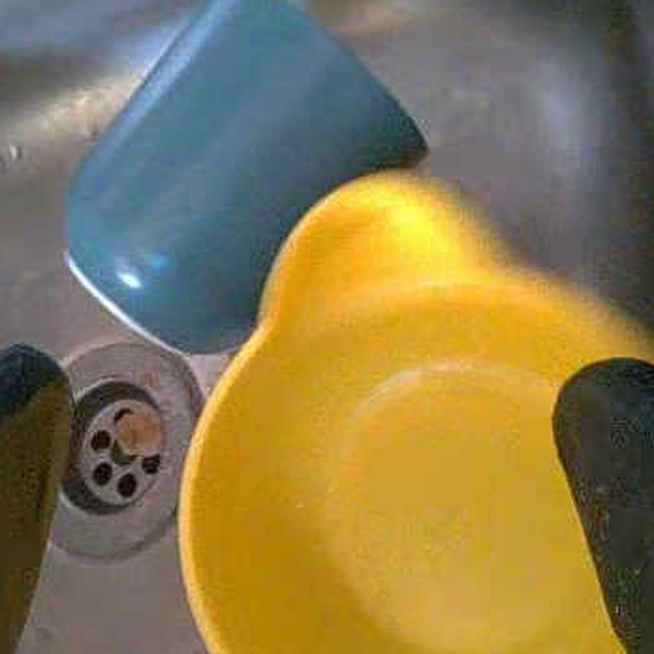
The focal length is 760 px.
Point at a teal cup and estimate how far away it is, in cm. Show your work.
Pixel: (256, 113)
Opposite edges: (98, 297), (342, 47)
Size in pixels = sqrt((342 - 98)^2 + (297 - 47)^2) = 349 px
True size ≈ 9.8 cm
Depth = focal length * true size / size in pixels = 760 * 9.8 / 349 = 21.3 cm
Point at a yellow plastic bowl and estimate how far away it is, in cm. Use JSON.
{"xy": [393, 592], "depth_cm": 16.6}
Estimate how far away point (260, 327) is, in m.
0.192
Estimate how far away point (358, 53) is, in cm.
25.4
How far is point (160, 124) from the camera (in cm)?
21.0
